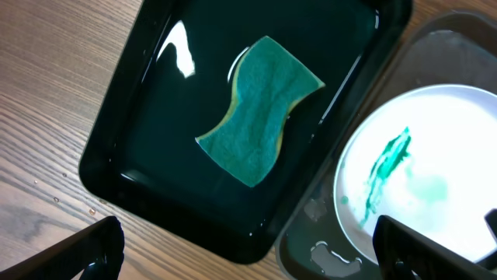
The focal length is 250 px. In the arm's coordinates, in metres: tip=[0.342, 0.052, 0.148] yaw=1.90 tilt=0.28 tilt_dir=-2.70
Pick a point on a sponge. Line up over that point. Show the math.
Sponge: pixel (275, 82)
Spot straight below the gripper: (252, 153)
Gap right in the picture ≈ 0.018 m
Gap up in the picture ≈ 0.062 m
Picture right, in the arm's axes = (cos(yaw), sin(yaw)) = (cos(1.90), sin(1.90)) = (-0.323, 0.946)
Picture up, in the arm's axes = (-sin(yaw), cos(yaw)) = (-0.946, -0.323)
Move = gap right × picture right + gap up × picture up = 0.018 × (-0.323, 0.946) + 0.062 × (-0.946, -0.323) = (-0.064, -0.003) m
Target = tip + move = (0.342, 0.052) + (-0.064, -0.003) = (0.278, 0.049) m
Distance to move = √((-0.064)² + (-0.003)²) = 0.064 m
Lined up before moving (within 0.02 m)? 0.064 ≥ 0.02, so no
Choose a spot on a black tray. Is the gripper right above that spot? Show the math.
Black tray: pixel (147, 169)
Spot straight below the gripper: (252, 153)
Gap right in the picture ≈ -0.108 m
Gap up in the picture ≈ -0.025 m
Picture right, in the arm's axes = (cos(yaw), sin(yaw)) = (cos(1.90), sin(1.90)) = (-0.323, 0.946)
Picture up, in the arm's axes = (-sin(yaw), cos(yaw)) = (-0.946, -0.323)
Move = gap right × picture right + gap up × picture up = -0.108 × (-0.323, 0.946) + (-0.025) × (-0.946, -0.323) = (0.059, -0.094) m
Target = tip + move = (0.342, 0.052) + (0.059, -0.094) = (0.401, -0.042) m
Distance to move = √(0.059² + (-0.094)²) = 0.111 m
Lined up (within 0.02 m)? 0.111 ≥ 0.02, so no
